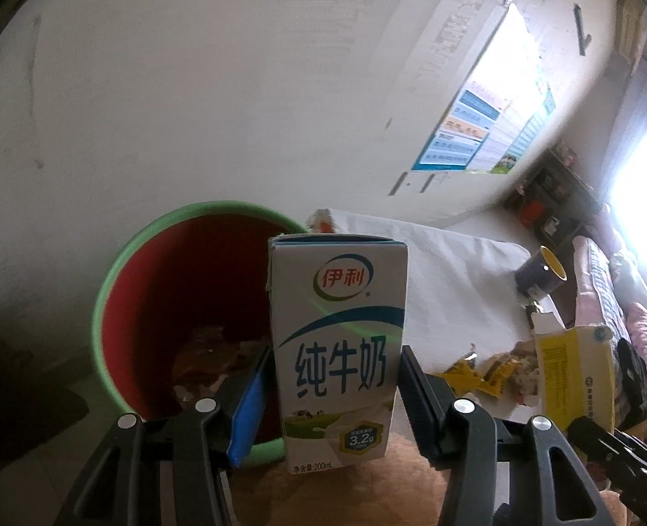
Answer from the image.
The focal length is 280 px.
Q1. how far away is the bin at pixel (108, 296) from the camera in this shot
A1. 18.6 cm

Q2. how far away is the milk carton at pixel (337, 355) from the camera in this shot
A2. 9.8 cm

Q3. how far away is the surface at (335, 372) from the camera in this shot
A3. 9.9 cm

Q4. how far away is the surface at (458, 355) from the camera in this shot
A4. 28.9 cm

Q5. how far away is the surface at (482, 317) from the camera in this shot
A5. 34.8 cm

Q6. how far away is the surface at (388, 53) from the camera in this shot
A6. 35.7 cm

